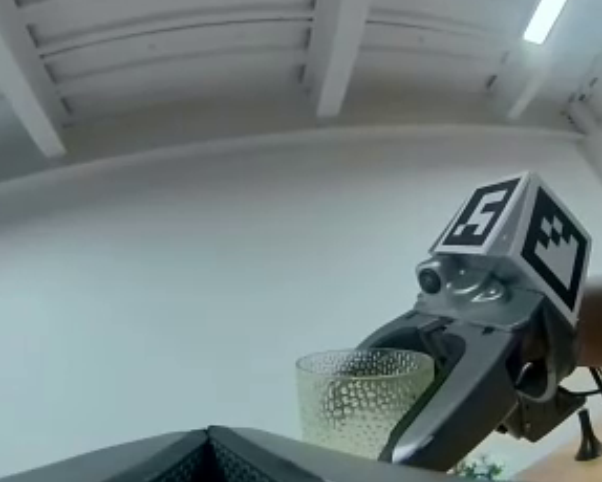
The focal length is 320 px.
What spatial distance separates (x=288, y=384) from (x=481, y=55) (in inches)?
92.49

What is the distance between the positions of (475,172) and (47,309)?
257.4 centimetres

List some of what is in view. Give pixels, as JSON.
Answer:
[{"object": "cup", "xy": [359, 401]}]

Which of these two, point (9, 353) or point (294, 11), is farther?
point (294, 11)

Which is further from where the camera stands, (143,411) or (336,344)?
(336,344)

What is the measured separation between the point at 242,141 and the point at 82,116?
924mm

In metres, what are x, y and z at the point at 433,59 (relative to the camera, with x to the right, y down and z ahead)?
(0.878, -1.138, 1.890)

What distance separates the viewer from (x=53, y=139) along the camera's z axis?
3.998 feet

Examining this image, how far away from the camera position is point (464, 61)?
6.432 feet

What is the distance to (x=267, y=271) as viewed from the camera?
1.46 meters

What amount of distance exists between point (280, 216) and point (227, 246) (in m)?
0.31

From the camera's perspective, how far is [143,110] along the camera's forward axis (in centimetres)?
155.3

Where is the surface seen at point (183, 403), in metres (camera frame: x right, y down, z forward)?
(-0.447, 0.659, 1.103)

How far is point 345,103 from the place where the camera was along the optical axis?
6.231ft

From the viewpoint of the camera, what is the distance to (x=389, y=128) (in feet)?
6.11

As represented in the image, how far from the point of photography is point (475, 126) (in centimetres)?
203.3

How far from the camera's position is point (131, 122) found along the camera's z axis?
5.200 ft

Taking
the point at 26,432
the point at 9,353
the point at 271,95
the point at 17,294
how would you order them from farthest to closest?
1. the point at 271,95
2. the point at 17,294
3. the point at 9,353
4. the point at 26,432
